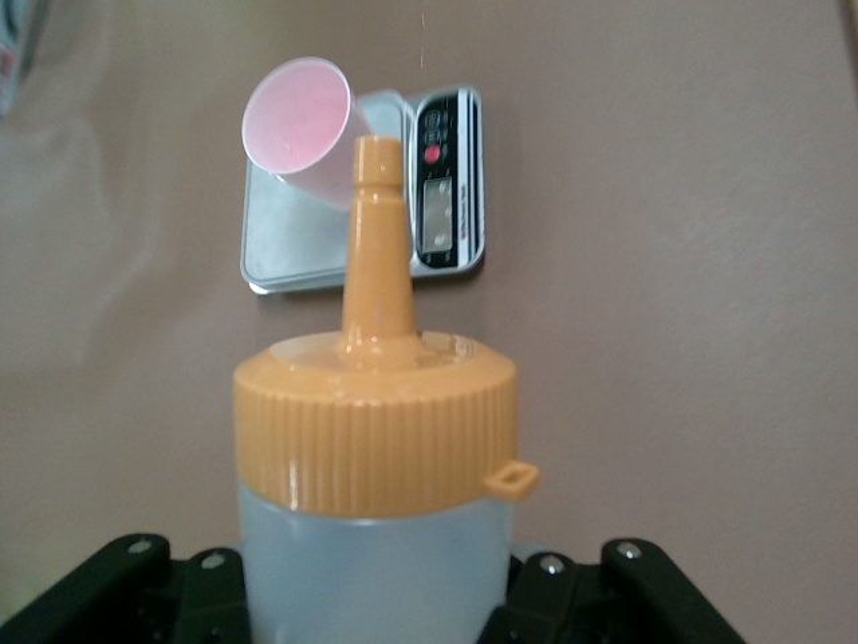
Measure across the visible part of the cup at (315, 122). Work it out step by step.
Physical size ≈ 7.1 cm
Opposite edges: (285, 180), (342, 72)
Apparent size = sqrt((342 - 285)^2 + (180 - 72)^2) = 122 px
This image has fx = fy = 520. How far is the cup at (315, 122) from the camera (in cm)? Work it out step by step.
Depth = focal length * physical size / apparent size = 520 * 7.1 / 122 = 30.3 cm
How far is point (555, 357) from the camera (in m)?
0.349
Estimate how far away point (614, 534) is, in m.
0.315
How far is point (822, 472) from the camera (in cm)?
28.4
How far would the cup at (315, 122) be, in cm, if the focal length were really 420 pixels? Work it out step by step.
Depth = focal length * physical size / apparent size = 420 * 7.1 / 122 = 24.4 cm
